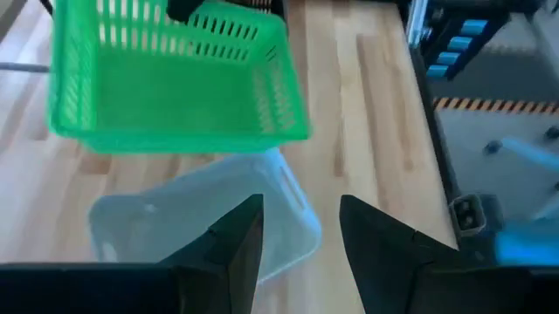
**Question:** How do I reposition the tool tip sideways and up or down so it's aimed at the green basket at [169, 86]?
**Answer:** Left 14.3 centimeters, up 2.3 centimeters.

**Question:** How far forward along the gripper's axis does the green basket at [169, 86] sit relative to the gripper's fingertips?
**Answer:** 24.5 centimeters.

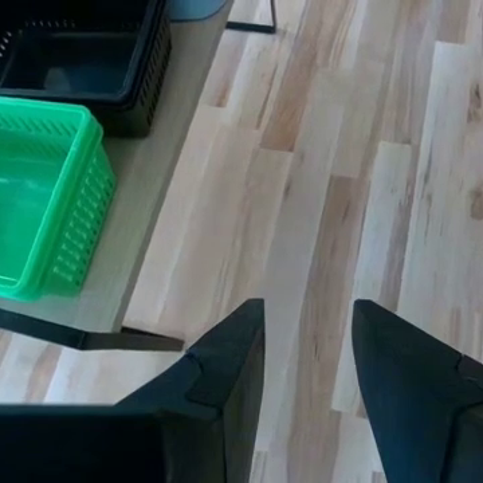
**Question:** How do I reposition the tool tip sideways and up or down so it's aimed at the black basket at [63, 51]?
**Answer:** Left 19.3 centimeters, up 8.5 centimeters.

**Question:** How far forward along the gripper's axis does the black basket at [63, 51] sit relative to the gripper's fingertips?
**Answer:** 30.4 centimeters.

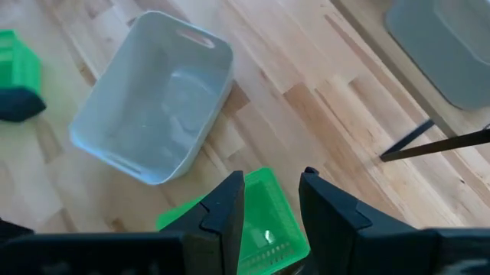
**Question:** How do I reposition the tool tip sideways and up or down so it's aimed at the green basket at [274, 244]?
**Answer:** Right 2.2 centimeters, down 19.7 centimeters.

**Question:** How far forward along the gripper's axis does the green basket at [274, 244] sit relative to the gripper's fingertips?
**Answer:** 16.9 centimeters.

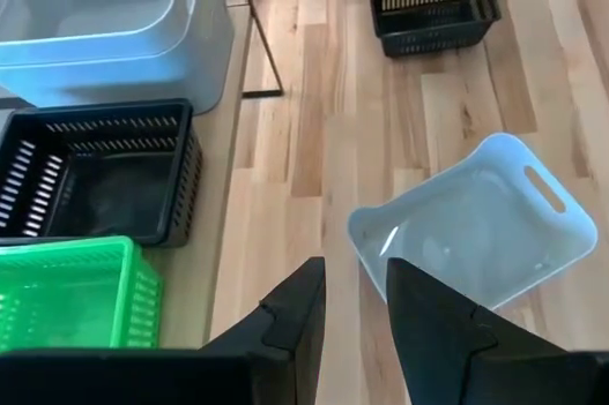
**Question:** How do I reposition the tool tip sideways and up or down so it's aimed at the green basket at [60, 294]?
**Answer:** Left 22.7 centimeters, down 11.0 centimeters.

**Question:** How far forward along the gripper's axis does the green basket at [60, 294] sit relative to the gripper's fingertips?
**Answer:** 16.0 centimeters.

